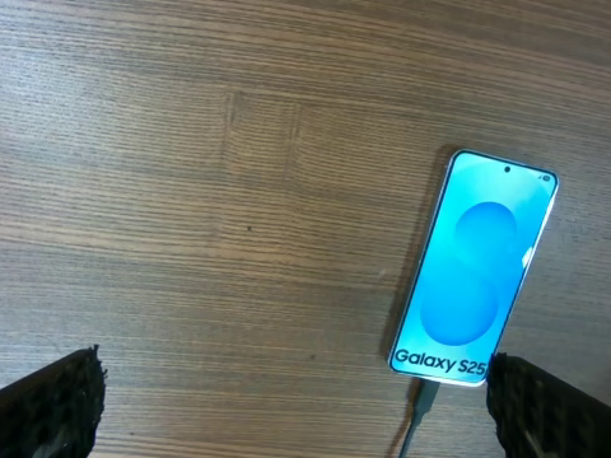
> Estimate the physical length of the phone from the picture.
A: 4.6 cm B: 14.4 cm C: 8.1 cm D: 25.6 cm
B
